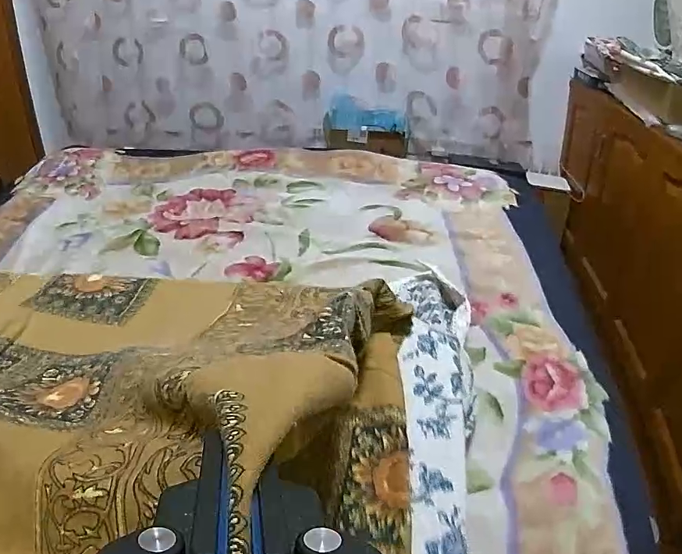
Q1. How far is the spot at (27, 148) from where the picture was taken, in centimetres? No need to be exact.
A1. 180 cm

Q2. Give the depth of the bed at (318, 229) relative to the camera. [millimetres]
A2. 1056 mm

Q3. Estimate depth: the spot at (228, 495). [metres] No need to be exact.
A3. 0.09 m

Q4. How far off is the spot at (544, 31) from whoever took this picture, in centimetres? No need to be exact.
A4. 167 cm

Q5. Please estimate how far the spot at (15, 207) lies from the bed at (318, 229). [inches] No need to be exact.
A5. 32 in

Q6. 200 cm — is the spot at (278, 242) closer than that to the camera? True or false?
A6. true

